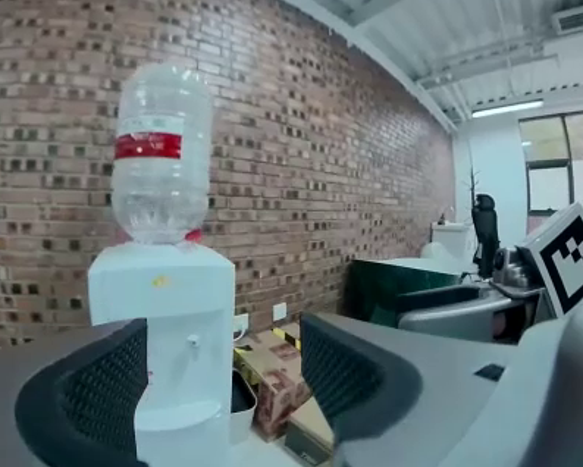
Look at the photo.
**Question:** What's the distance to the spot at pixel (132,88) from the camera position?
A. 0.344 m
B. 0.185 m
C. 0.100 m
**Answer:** A

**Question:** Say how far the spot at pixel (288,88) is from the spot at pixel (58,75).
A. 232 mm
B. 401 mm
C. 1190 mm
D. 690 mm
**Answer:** C

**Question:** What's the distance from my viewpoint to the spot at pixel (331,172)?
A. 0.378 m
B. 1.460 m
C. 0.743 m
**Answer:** B

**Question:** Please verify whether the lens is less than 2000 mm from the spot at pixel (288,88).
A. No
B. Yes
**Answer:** B

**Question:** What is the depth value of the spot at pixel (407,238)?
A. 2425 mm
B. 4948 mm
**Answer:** A

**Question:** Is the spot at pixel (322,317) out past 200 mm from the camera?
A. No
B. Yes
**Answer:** A

